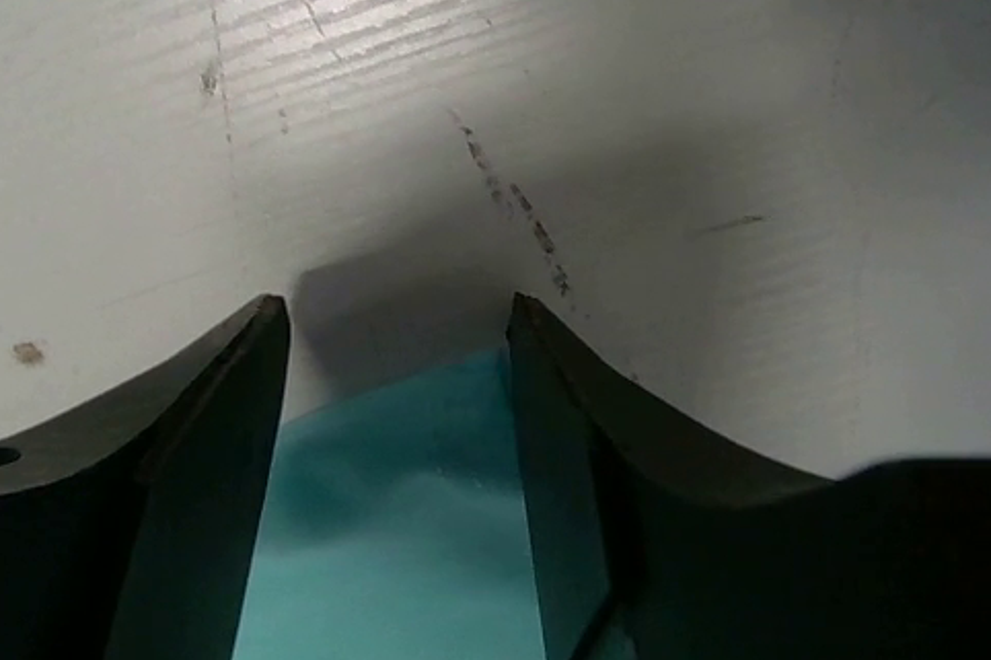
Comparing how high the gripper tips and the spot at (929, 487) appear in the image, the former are higher.
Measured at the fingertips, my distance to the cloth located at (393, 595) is 6.7 cm.
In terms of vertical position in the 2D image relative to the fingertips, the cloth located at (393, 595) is further down.
